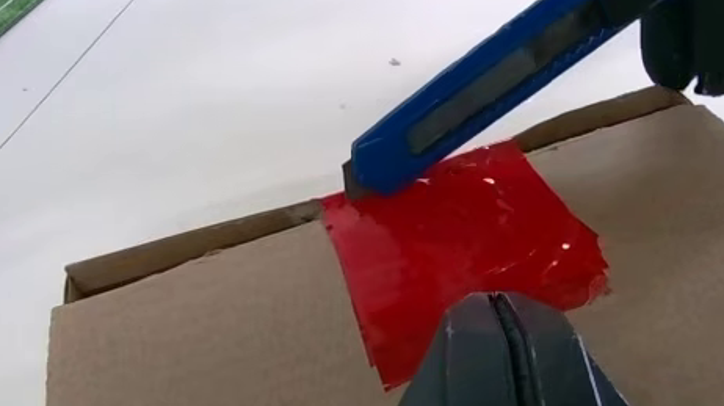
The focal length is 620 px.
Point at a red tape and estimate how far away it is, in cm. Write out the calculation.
Position in the image: (480, 226)
Edges: (350, 295), (577, 219)
Size in the image = √((577 − 350)² + (295 − 219)²) = 239 px
Real size ≈ 4.8 cm
Depth = focal length × real size / size in the image = 620 × 4.8 / 239 = 12.5 cm
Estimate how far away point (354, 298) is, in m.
0.115
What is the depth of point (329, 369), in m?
0.106
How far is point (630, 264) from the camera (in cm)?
12.1
